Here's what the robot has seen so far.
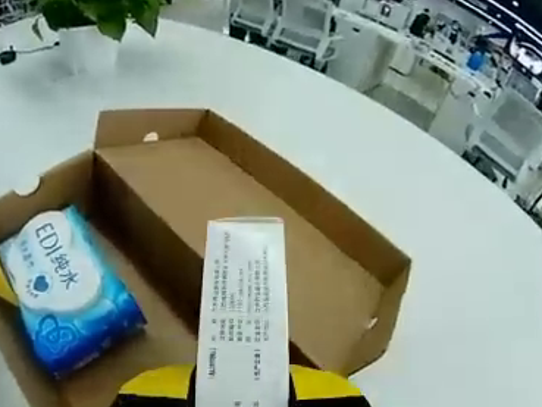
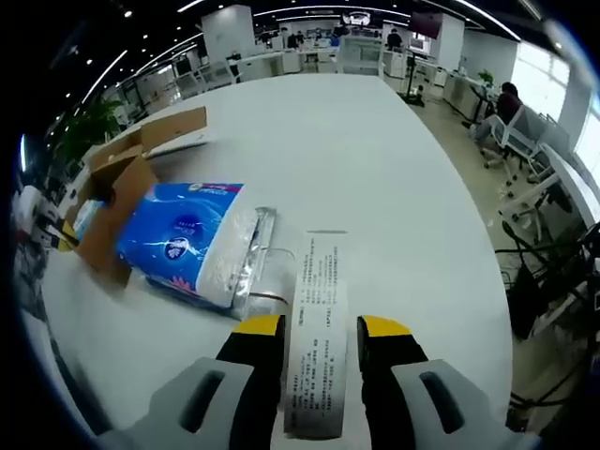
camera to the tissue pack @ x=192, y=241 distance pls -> 122 millimeters
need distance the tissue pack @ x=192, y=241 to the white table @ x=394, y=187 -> 222 millimeters
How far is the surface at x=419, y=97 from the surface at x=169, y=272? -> 3704 millimeters
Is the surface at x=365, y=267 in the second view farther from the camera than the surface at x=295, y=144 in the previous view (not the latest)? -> no
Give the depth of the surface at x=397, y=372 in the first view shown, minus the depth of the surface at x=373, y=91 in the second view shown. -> -193 millimeters
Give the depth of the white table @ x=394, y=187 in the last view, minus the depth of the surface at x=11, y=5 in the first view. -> -2627 millimeters
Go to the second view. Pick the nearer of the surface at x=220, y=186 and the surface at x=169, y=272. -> the surface at x=169, y=272
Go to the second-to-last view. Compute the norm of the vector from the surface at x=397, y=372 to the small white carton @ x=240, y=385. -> 279 millimeters
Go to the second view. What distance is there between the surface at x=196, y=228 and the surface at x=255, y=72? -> 3231 millimeters
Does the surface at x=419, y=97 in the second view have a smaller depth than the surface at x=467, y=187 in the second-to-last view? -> no
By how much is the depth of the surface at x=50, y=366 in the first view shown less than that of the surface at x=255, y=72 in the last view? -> 2032 millimeters
